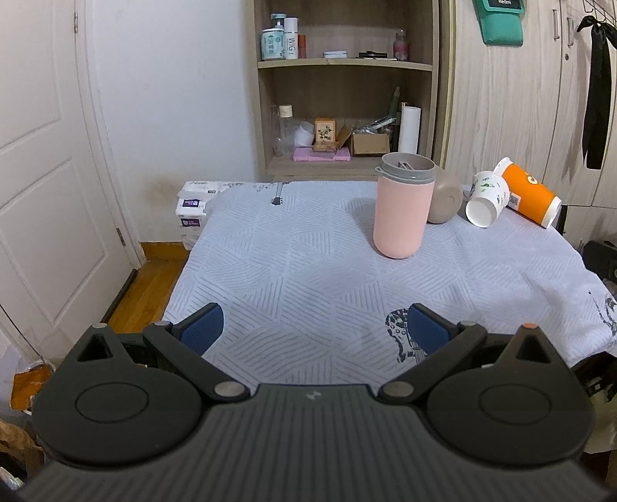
Q: Sweeping your eyes across the image from left to right, which do you reach first, the orange paper cup at (530, 193) or the pink cup at (401, 209)?
A: the pink cup
Q: If I pad the canvas so the white leaf-print paper cup at (487, 199) ends up centred, which side needs the extra padding, left or right?
A: right
Q: Which way would a fan aimed from the pink cup at (401, 209) at the orange paper cup at (530, 193) push the air, left or right as seen by the camera?
A: right
